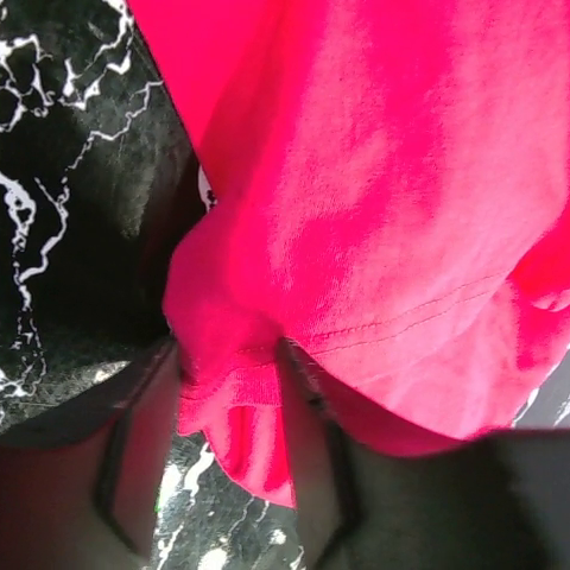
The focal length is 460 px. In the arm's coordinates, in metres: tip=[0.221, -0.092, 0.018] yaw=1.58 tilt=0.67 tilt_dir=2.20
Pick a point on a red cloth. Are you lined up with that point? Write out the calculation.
Red cloth: at (404, 159)
Going straight down, the gripper lands at: (225, 349)
Error right in the image: about 0.047 m
Error up in the image: about 0.059 m
Image right, in the arm's axes = (cos(yaw), sin(yaw)) = (cos(1.58), sin(1.58)) = (-0.009, 1.000)
Image up, in the arm's axes = (-sin(yaw), cos(yaw)) = (-1.000, -0.009)
Move = error right * image right + error up * image up = 0.047 * (-0.009, 1.000) + 0.059 * (-1.000, -0.009) = (-0.059, 0.046) m
Target = tip + move = (0.221, -0.092) + (-0.059, 0.046) = (0.162, -0.046) m
Distance to move = sqrt((-0.059)^2 + 0.046^2) = 0.075 m
Lined up (within 0.02 m)? 0.075 >= 0.02, so no
